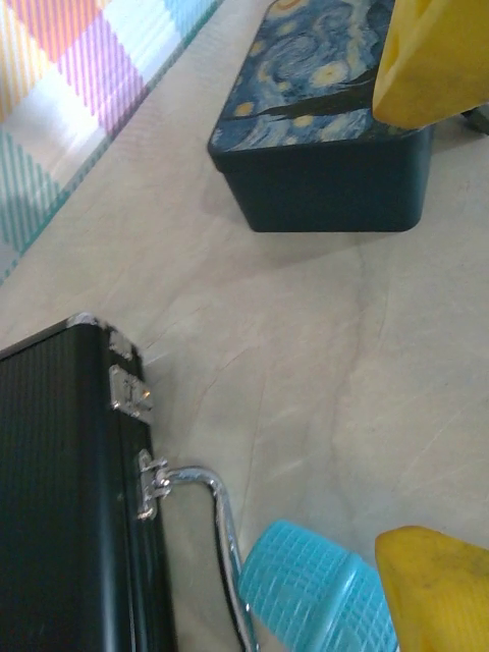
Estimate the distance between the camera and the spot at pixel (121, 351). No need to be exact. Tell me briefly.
The camera is 10 inches from the spot at pixel (121, 351).
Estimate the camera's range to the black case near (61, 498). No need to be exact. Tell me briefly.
It's about 7 inches away.
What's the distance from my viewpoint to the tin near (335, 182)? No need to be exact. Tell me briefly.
9 inches or so.
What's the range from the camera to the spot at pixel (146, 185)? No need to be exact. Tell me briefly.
The depth is 15 inches.
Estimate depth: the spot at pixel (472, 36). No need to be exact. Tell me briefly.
Its depth is about 3 inches.
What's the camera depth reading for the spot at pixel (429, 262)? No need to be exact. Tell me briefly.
The depth is 10 inches.
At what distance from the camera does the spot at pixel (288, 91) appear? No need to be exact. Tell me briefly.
Close to 10 inches.
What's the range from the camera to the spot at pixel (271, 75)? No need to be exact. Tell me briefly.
Roughly 10 inches from the viewpoint.
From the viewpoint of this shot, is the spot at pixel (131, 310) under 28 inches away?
Yes.
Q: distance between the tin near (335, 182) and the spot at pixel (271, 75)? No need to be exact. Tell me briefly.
About 4 inches, straight-line.
